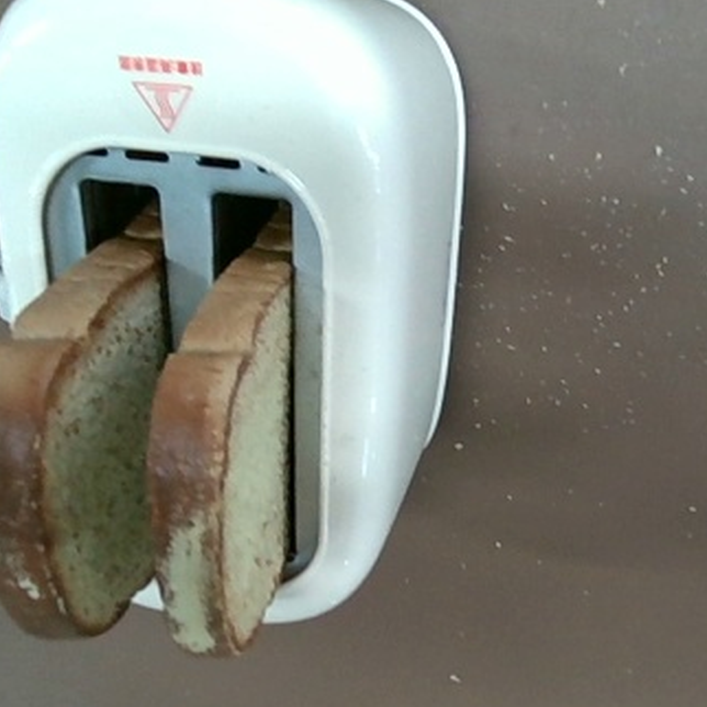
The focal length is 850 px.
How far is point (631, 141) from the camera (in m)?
0.385
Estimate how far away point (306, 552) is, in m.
0.305
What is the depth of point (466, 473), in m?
0.465
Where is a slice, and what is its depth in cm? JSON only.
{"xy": [60, 394], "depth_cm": 21.8}
